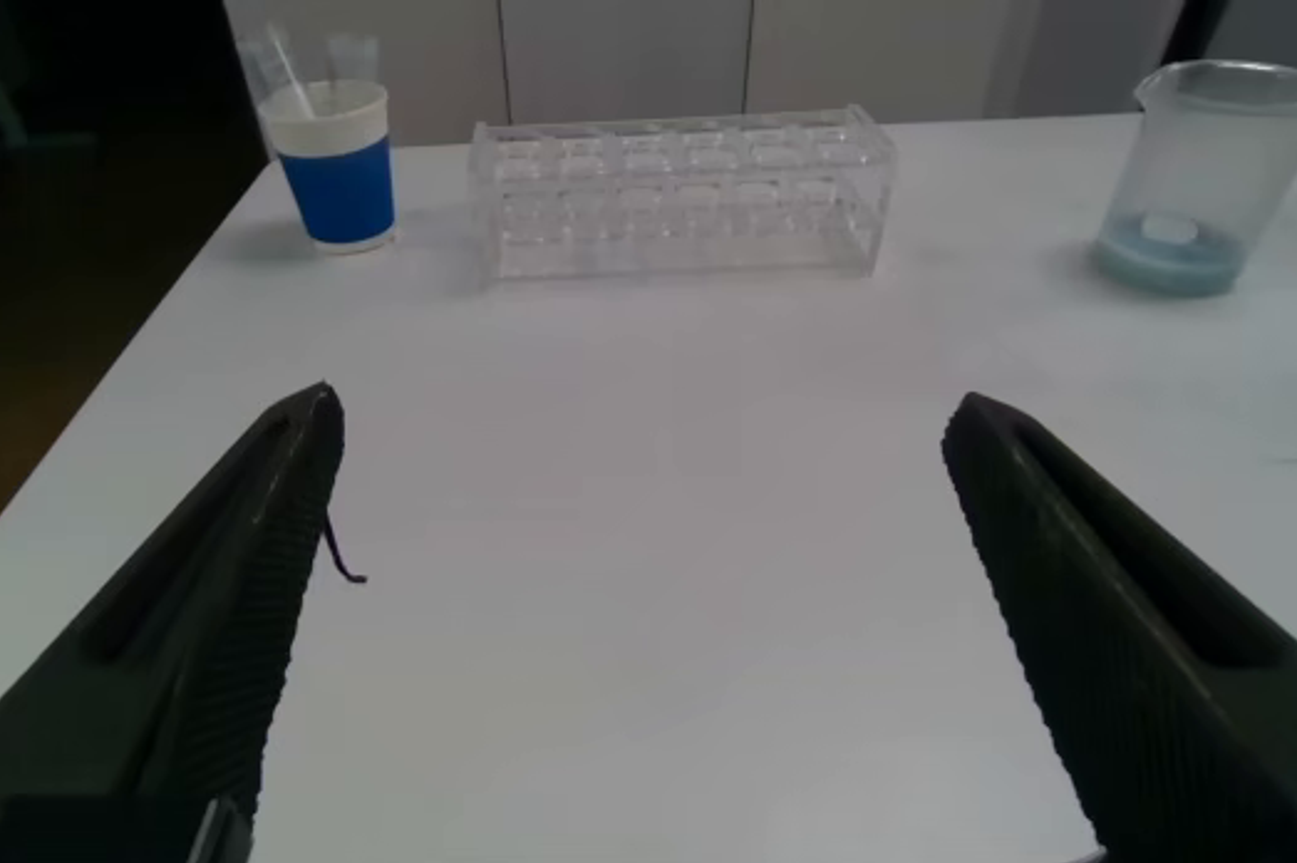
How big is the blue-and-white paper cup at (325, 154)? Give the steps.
Physical size ≈ 10.7 cm
Opposite edges: (321, 81), (332, 252)
Size in pixels = √((332 − 321)² + (252 − 81)²) = 171 px
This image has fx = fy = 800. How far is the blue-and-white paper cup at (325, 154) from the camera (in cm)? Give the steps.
Distance from the camera = focal length × physical size / size in pixels = 800 × 10.7 / 171 = 50.1 cm
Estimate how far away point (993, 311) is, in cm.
44.3
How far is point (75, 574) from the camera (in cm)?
33.2
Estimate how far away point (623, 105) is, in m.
1.337
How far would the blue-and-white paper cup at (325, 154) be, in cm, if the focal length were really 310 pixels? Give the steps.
Distance from the camera = focal length × physical size / size in pixels = 310 × 10.7 / 171 = 19.4 cm
